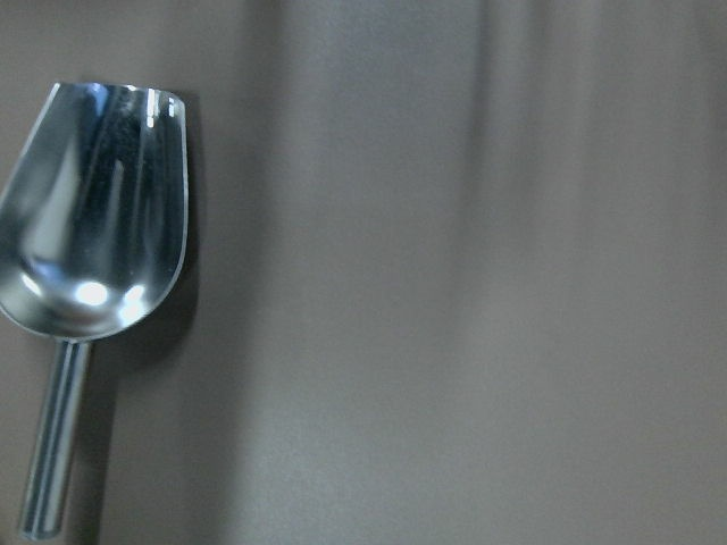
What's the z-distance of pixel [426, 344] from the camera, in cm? 31.3 cm
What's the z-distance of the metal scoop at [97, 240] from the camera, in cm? 27.9 cm
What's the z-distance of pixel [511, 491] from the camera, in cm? 31.6 cm
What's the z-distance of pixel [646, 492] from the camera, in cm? 32.0 cm
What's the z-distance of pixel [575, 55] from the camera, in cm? 31.8 cm
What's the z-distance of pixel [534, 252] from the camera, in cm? 31.6 cm
